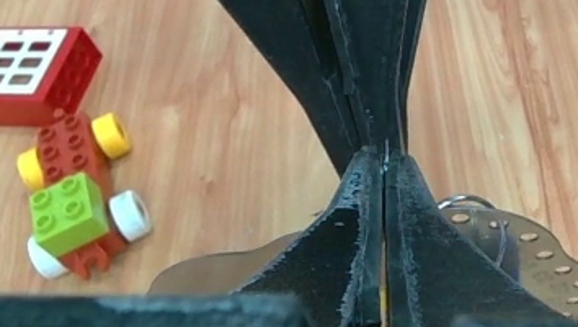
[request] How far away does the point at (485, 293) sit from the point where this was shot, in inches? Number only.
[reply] 3.1
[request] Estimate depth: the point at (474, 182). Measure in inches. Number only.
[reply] 15.2
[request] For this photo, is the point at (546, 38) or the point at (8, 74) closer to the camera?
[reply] point at (546, 38)
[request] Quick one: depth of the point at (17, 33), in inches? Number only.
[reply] 20.2
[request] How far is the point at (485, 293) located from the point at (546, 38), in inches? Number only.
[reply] 15.1
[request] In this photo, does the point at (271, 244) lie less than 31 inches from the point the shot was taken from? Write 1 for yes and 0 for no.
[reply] 1
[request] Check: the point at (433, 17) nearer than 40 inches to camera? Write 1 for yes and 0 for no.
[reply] 1
